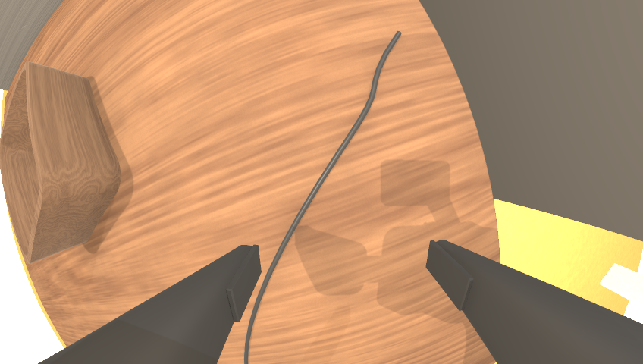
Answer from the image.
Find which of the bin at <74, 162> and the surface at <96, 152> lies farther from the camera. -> surface at <96, 152>
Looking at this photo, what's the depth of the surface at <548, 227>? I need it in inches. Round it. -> 39
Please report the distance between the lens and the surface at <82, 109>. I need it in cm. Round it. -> 12
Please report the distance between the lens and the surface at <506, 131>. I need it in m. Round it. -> 0.47
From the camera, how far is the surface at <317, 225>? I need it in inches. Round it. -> 6
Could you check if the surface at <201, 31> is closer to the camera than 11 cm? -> No
